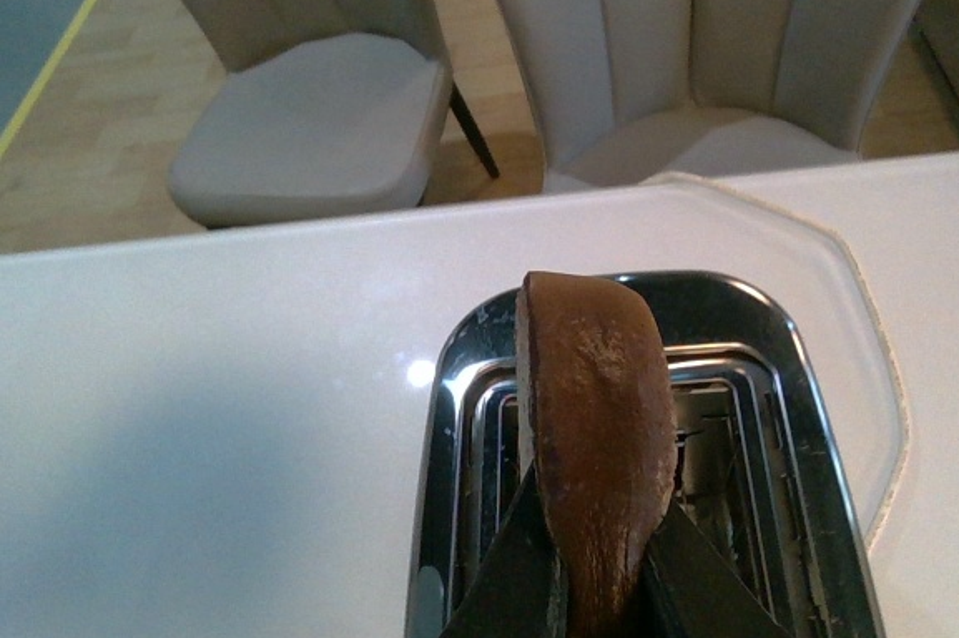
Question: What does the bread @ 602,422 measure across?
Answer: Probably around 19 millimeters.

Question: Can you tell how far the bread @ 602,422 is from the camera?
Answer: Somewhere near 82 millimeters.

